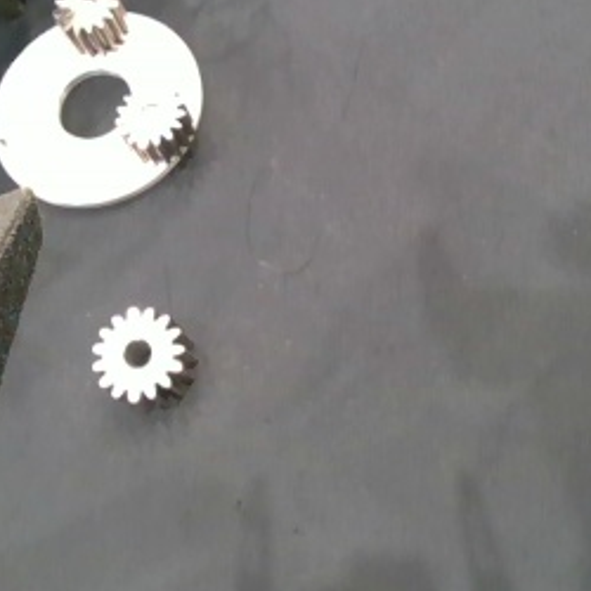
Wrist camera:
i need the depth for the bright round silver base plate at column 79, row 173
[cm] 47.1 cm
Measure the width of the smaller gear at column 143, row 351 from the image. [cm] 5.1 cm
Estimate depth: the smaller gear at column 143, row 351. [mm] 416 mm
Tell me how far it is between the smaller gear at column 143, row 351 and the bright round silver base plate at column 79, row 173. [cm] 12.5 cm
